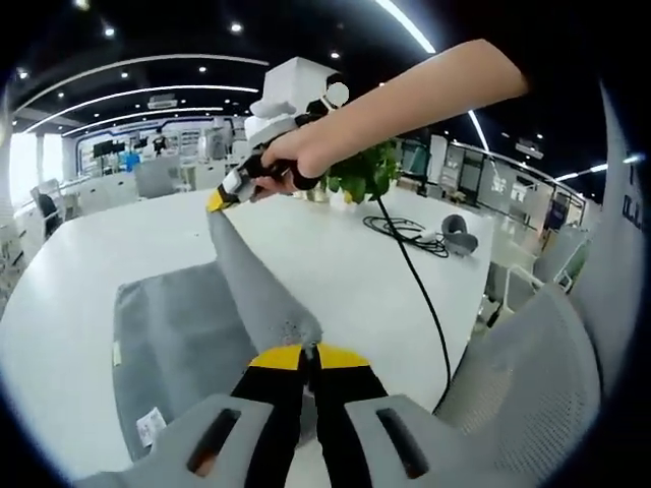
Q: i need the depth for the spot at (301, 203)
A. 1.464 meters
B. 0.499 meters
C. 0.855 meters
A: C
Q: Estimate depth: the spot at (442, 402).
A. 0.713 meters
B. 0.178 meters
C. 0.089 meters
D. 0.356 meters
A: B
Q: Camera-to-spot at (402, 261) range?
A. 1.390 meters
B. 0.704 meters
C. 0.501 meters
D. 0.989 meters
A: C
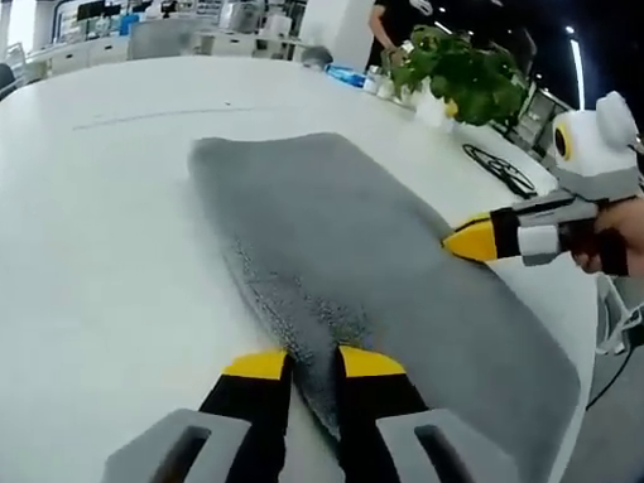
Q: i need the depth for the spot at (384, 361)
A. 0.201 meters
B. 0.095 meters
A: B
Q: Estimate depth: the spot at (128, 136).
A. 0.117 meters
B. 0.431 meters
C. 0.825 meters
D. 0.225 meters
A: D
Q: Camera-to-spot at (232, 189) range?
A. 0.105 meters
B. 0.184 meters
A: B
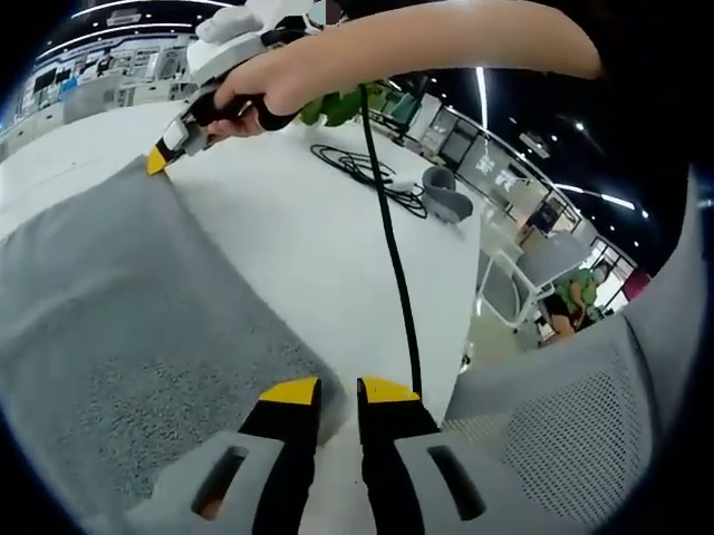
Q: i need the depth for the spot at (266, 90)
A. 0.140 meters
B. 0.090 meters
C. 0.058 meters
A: A
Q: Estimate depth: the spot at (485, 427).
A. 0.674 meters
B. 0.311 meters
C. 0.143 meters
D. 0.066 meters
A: C
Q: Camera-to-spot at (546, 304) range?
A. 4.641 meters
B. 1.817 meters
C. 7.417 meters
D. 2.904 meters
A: B
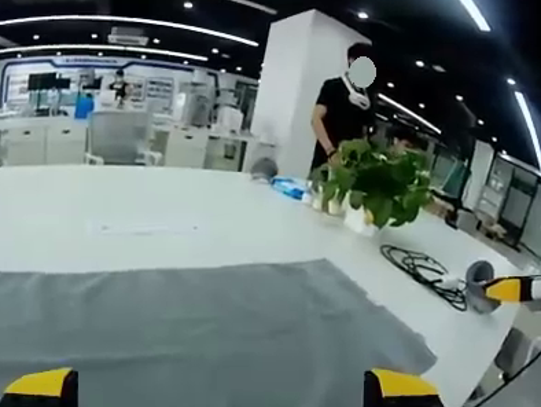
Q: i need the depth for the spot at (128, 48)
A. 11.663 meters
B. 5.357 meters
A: B
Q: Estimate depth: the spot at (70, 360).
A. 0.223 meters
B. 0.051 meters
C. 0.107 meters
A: A
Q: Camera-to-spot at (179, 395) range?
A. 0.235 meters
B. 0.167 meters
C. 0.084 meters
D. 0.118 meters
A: A
